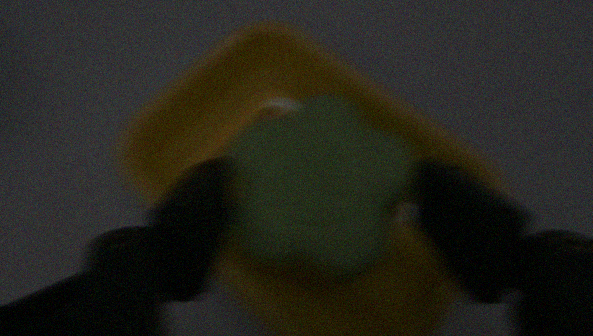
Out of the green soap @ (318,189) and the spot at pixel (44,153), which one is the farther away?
The spot at pixel (44,153)
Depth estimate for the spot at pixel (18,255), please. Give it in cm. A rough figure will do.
About 14 cm
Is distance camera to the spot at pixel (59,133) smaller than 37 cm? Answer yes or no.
Yes
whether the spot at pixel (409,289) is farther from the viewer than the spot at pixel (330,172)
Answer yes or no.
Yes
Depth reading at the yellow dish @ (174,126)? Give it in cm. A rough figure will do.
About 13 cm
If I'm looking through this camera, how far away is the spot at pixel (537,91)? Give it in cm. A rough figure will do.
About 16 cm
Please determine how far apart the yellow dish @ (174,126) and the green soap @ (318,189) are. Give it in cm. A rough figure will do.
About 7 cm
